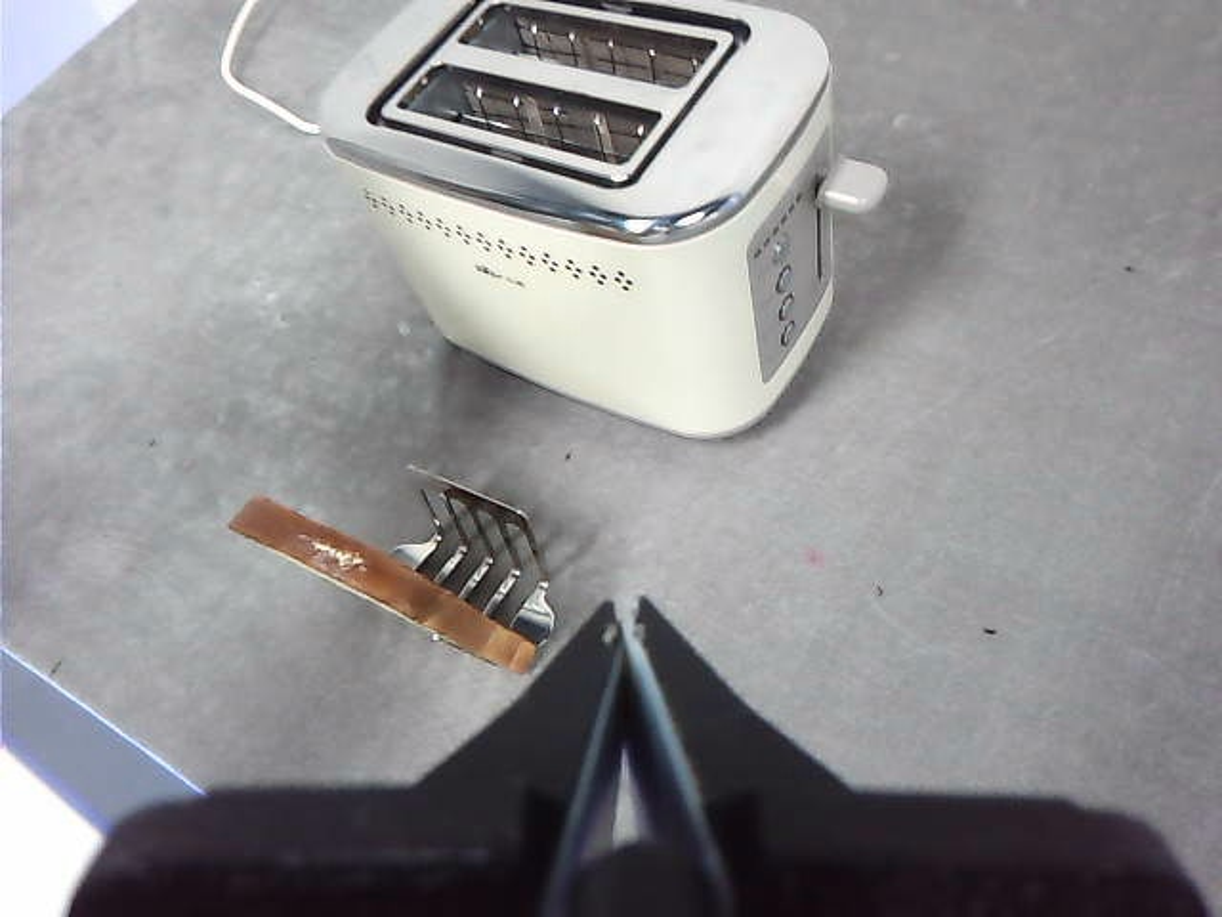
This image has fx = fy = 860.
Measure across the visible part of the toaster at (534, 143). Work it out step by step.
Actual span ≈ 27.7 cm
Edge pixels: (347, 63), (834, 272)
Span in pixels = √((834 − 347)² + (272 − 63)²) = 530 px
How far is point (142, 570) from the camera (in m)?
0.533
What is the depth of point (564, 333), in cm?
45.0
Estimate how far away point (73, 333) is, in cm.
66.1
